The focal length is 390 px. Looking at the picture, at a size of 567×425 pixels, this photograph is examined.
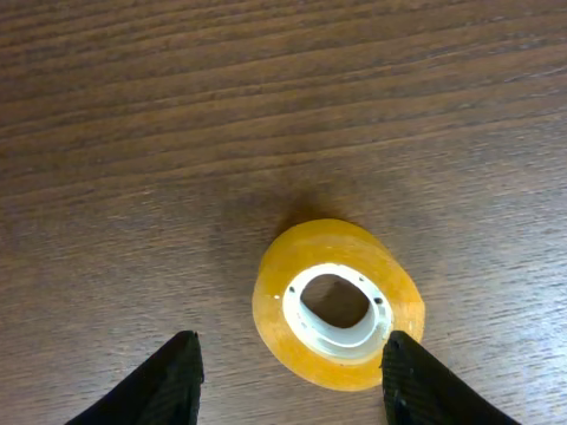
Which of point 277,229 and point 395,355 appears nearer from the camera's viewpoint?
point 395,355

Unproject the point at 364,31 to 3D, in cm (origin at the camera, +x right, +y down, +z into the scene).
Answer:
(2.6, -5.8, 12.1)

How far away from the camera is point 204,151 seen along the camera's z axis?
13.1 centimetres

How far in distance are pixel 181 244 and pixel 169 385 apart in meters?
0.071

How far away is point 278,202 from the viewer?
0.134 meters

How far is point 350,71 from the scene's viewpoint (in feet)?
0.406

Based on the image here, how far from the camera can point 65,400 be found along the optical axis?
155 millimetres

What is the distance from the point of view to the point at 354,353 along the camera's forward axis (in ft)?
0.423

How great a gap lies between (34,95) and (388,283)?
13.1 centimetres

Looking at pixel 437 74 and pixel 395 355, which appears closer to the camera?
pixel 395 355

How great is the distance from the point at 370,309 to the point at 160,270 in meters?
0.077

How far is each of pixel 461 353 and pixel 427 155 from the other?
7.8 cm

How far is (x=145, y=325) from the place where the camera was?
0.146 m

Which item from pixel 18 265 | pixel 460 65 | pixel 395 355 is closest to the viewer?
pixel 395 355

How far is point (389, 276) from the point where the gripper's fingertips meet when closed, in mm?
41

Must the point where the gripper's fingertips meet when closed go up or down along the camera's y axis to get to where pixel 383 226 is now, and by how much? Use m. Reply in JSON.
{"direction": "up", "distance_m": 0.029}

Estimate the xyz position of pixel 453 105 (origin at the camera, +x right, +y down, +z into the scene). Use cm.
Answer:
(5.6, -3.5, 12.5)

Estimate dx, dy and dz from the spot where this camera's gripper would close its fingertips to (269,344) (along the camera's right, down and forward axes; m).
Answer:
(-0.007, 0.010, 0.033)

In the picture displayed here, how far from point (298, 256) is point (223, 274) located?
0.035 metres

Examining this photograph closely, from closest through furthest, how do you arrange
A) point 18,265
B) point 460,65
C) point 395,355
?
point 395,355 < point 460,65 < point 18,265

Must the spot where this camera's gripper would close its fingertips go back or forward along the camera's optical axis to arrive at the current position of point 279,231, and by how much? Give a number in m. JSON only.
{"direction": "forward", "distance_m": 0.041}

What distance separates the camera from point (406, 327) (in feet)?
0.403

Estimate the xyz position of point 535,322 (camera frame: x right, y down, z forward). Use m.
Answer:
(0.096, 0.042, 0.141)

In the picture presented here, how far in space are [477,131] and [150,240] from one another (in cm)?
11.9

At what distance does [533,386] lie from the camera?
0.483 feet

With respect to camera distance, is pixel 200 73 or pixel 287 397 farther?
pixel 287 397

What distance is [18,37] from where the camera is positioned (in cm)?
12.5
